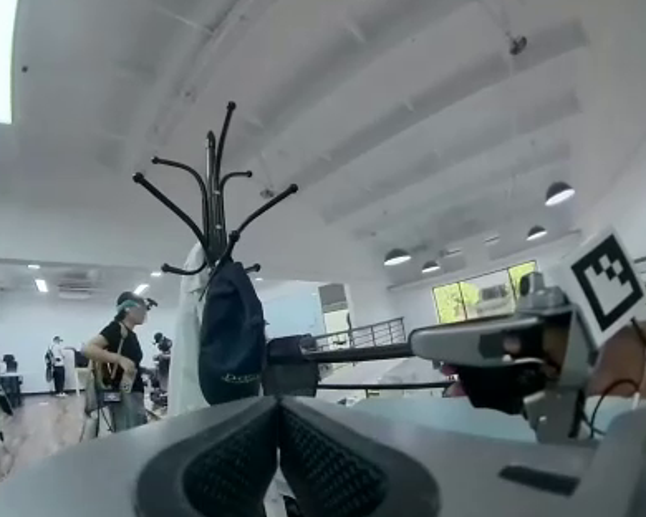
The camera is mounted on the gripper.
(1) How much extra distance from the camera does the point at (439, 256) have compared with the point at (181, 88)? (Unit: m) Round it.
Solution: 4.6
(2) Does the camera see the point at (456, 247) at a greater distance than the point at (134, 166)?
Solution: yes
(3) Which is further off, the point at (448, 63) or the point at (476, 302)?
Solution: point at (476, 302)
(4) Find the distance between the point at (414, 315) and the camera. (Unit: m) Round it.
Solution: 6.3
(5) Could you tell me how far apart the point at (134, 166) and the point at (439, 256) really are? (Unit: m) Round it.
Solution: 6.9
